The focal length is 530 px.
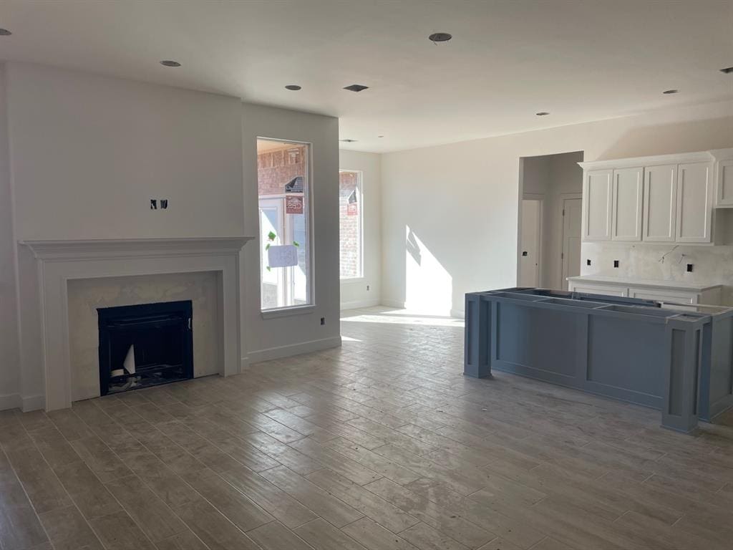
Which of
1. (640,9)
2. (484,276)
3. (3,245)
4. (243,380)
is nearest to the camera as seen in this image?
(640,9)

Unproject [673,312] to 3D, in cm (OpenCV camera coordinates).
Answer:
(256, 31, 438)

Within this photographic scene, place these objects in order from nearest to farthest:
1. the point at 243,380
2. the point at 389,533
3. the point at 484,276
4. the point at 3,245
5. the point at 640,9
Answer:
1. the point at 389,533
2. the point at 640,9
3. the point at 3,245
4. the point at 243,380
5. the point at 484,276

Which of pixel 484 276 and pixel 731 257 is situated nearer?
pixel 731 257

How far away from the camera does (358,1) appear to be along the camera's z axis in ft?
10.6

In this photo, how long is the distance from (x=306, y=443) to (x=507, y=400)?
195cm

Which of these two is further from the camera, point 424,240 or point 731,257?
point 424,240

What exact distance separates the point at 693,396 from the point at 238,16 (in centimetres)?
426

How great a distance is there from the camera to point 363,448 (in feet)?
12.4

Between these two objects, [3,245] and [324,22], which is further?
[3,245]

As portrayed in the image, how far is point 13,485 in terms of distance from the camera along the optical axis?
3256mm

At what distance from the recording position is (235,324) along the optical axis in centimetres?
574

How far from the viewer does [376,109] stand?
249 inches

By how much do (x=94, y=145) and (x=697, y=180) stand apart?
6.20 metres

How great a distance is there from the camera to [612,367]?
4.69 meters

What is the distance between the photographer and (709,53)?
167 inches

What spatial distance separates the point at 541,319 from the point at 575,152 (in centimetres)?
388

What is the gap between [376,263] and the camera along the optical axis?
10539mm

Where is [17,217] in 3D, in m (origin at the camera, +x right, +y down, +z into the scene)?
(-2.95, -0.49, 4.45)

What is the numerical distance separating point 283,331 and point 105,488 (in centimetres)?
330

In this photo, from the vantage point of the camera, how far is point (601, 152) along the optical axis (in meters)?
6.97

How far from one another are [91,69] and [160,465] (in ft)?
11.1

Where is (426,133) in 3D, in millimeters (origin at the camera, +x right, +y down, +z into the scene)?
(907, -2146, 7996)
